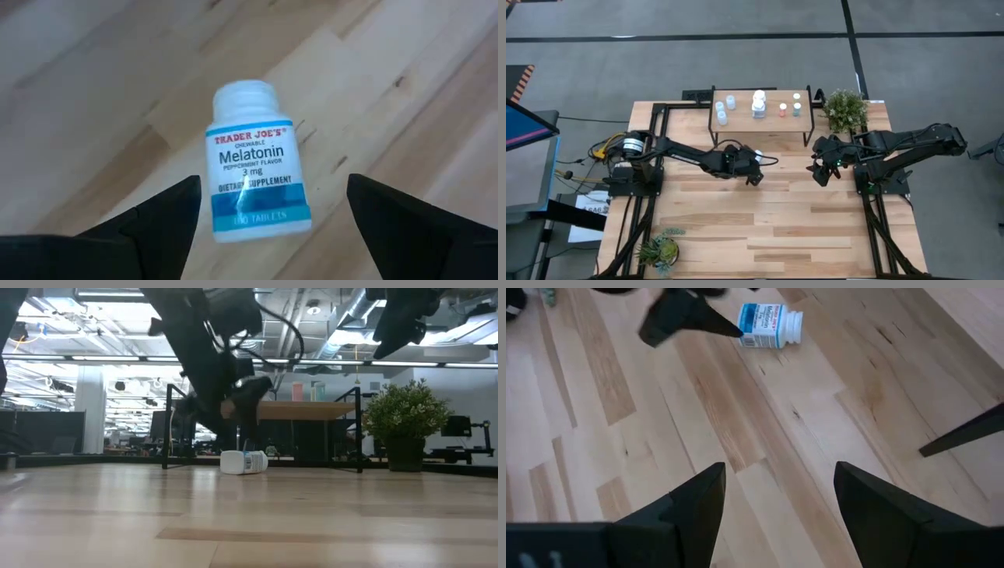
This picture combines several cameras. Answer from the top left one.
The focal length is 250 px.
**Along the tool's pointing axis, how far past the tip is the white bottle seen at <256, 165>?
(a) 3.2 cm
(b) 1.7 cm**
b

